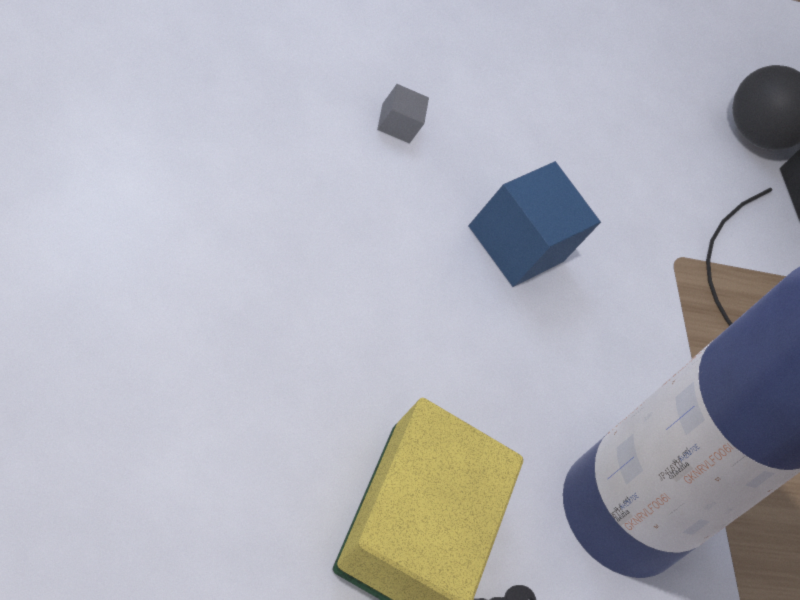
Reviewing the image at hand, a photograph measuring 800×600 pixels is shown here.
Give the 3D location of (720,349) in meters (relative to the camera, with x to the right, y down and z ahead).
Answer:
(0.177, 0.027, 1.010)

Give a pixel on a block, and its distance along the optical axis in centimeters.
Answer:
(534,223), 117.5 centimeters

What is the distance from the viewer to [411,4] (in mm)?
1307

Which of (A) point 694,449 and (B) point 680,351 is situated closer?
(A) point 694,449

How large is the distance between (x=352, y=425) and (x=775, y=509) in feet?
1.000

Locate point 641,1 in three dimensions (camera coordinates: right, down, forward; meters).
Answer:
(0.187, -0.232, 1.421)

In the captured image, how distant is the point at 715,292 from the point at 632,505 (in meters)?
0.256

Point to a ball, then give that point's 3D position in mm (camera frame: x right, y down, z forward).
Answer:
[769, 107], at (271, -141, 1344)

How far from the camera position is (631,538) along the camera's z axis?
109.6cm

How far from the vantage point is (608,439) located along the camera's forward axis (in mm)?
1108

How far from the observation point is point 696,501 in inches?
41.33

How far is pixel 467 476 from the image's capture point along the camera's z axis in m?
1.064

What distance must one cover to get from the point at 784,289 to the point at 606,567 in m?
0.242

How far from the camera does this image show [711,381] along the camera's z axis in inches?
39.72

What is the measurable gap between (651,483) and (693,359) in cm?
7.7

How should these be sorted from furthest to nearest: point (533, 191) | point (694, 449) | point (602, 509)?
point (533, 191) → point (602, 509) → point (694, 449)

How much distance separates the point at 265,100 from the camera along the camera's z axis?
1.200 m

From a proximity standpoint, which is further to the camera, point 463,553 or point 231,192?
point 231,192

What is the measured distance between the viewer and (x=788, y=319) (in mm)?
957
